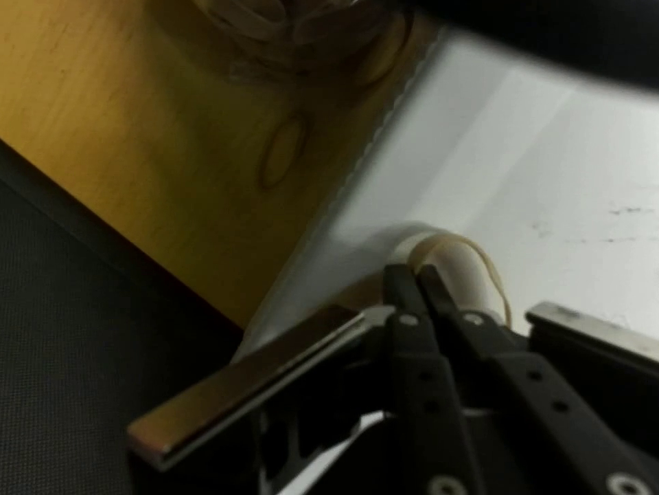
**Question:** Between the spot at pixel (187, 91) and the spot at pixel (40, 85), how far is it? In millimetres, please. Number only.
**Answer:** 112

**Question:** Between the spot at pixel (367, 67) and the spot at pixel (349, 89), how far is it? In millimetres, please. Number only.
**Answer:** 17

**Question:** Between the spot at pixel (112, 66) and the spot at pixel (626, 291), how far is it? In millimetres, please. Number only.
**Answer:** 334

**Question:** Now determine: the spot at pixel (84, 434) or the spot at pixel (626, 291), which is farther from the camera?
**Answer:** spot at pixel (84, 434)

